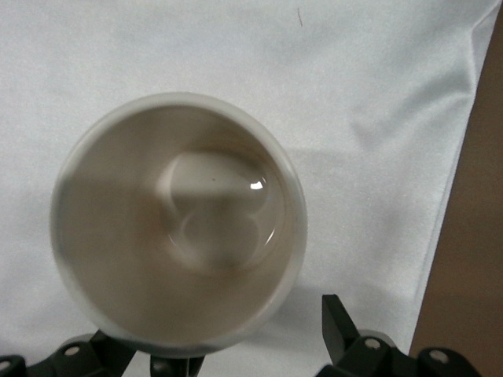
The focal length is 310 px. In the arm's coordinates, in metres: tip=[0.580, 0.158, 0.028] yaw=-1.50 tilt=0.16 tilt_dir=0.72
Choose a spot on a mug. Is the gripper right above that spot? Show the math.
Mug: pixel (177, 224)
Going straight down, the gripper lands at: (233, 300)
Offset right in the image ~ -0.036 m
Offset up in the image ~ 0.039 m
Image right, in the arm's axes = (cos(yaw), sin(yaw)) = (cos(-1.50), sin(-1.50)) = (0.071, -0.997)
Image up, in the arm's axes = (-sin(yaw), cos(yaw)) = (0.997, 0.071)
Move = offset right * image right + offset up * image up = -0.036 * (0.071, -0.997) + 0.039 * (0.997, 0.071) = (0.036, 0.039) m
Goal = tip + move = (0.580, 0.158) + (0.036, 0.039) = (0.616, 0.197) m
Distance to move = sqrt(0.036**2 + 0.039**2) = 0.053 m
Lined up (within 0.02 m)? 0.053 >= 0.02, so no
